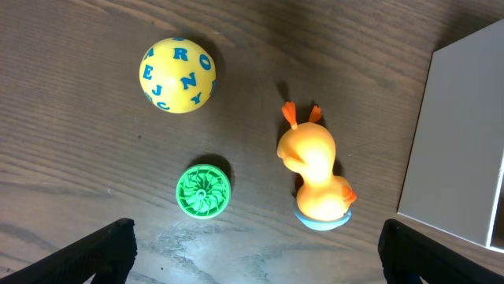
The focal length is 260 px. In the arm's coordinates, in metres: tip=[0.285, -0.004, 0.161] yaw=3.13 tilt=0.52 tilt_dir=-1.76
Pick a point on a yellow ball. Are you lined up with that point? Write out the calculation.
Yellow ball: at (177, 66)
Where the gripper would land: (236, 183)
Offset right in the picture ≈ -0.050 m
Offset up in the picture ≈ 0.098 m
Picture right, in the arm's axes = (cos(yaw), sin(yaw)) = (cos(3.13), sin(3.13)) = (-1.000, 0.012)
Picture up, in the arm's axes = (-sin(yaw), cos(yaw)) = (-0.012, -1.000)
Move = offset right · picture right + offset up · picture up = -0.050 · (-1.000, 0.012) + 0.098 · (-0.012, -1.000) = (0.049, -0.099) m
Goal = tip + move = (0.285, -0.004) + (0.049, -0.099) = (0.334, -0.103) m
Distance to move = √(0.049² + (-0.099)²) = 0.110 m
Lined up (within 0.02 m)? 0.110 ≥ 0.02, so no
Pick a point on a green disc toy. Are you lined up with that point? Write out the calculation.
Green disc toy: at (203, 185)
Where the gripper would land: (236, 183)
Offset right in the picture ≈ -0.032 m
Offset up in the picture ≈ 0.001 m
Picture right, in the arm's axes = (cos(yaw), sin(yaw)) = (cos(3.13), sin(3.13)) = (-1.000, 0.012)
Picture up, in the arm's axes = (-sin(yaw), cos(yaw)) = (-0.012, -1.000)
Move = offset right · picture right + offset up · picture up = -0.032 · (-1.000, 0.012) + 0.001 · (-0.012, -1.000) = (0.032, -0.001) m
Goal = tip + move = (0.285, -0.004) + (0.032, -0.001) = (0.317, -0.005) m
Distance to move = √(0.032² + (-0.001)²) = 0.032 m
Lined up (within 0.02 m)? 0.032 ≥ 0.02, so no
